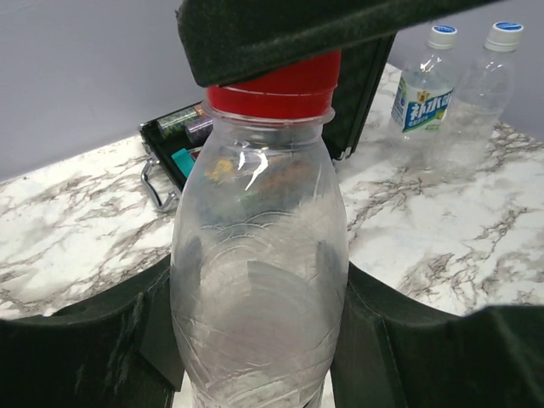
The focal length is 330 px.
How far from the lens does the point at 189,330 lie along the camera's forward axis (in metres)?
0.092

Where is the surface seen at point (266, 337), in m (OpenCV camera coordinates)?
(-0.002, 0.034, 0.086)

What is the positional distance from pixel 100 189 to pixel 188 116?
0.190m

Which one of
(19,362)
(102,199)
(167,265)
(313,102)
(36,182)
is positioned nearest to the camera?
(19,362)

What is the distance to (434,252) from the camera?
16.41 inches

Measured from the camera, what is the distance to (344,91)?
0.454m

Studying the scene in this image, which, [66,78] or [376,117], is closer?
[66,78]

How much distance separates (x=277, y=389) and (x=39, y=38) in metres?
0.594

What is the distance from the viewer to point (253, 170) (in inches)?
3.11

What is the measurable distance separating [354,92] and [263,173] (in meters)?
0.403

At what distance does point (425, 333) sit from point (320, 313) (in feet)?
0.150

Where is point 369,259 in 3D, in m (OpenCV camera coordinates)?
(0.119, 0.065, 0.416)

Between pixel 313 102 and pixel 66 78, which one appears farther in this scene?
pixel 66 78

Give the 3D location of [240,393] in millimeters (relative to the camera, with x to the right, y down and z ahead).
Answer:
(-10, 52, 93)

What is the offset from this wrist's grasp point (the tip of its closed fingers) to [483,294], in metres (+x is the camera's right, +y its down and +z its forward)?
(0.245, 0.080, 0.227)

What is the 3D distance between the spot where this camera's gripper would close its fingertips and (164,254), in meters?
0.326

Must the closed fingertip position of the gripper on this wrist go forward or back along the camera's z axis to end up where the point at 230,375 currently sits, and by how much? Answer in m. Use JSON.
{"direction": "back", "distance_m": 0.058}

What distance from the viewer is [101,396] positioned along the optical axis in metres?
0.067

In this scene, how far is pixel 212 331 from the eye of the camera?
0.088 metres

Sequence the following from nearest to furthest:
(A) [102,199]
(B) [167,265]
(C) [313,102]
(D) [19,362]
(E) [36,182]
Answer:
(D) [19,362] → (C) [313,102] → (B) [167,265] → (A) [102,199] → (E) [36,182]

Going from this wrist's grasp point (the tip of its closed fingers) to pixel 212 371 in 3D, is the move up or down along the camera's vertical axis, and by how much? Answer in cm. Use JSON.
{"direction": "down", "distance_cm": 2.7}

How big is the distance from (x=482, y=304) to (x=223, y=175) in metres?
0.395

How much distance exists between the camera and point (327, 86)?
73mm

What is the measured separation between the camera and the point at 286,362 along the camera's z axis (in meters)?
0.089

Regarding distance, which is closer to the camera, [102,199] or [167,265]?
[167,265]

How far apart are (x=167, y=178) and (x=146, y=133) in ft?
0.321

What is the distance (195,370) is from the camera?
96mm
